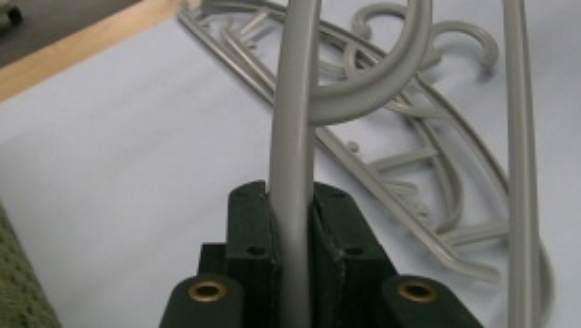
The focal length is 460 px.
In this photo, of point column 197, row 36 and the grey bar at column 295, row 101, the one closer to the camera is the grey bar at column 295, row 101.
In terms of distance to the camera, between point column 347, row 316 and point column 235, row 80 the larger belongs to point column 235, row 80.
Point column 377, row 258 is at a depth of eight centimetres.
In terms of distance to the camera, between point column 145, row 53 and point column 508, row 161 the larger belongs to point column 145, row 53.
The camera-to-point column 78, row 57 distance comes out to forty-nine centimetres.
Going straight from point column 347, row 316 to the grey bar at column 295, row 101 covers five centimetres.
